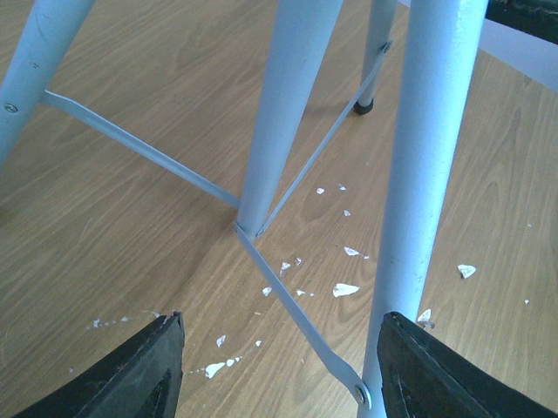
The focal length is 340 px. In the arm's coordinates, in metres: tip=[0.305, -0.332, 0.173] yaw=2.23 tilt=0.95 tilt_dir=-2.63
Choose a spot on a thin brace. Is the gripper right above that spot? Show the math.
Thin brace: pixel (66, 104)
Spot straight below the gripper: (236, 371)
Offset right in the picture ≈ -0.159 m
Offset up in the picture ≈ 0.210 m
Picture right, in the arm's axes = (cos(yaw), sin(yaw)) = (cos(2.23), sin(2.23)) = (-0.612, 0.790)
Picture up, in the arm's axes = (-sin(yaw), cos(yaw)) = (-0.790, -0.612)
Move = offset right · picture right + offset up · picture up = -0.159 · (-0.612, 0.790) + 0.210 · (-0.790, -0.612) = (-0.069, -0.254) m
New position = tip + move = (0.305, -0.332) + (-0.069, -0.254) = (0.236, -0.586) m
Length of the move = √((-0.069)² + (-0.254)²) = 0.263 m
Lined up (within 0.02 m)? 0.263 ≥ 0.02, so no
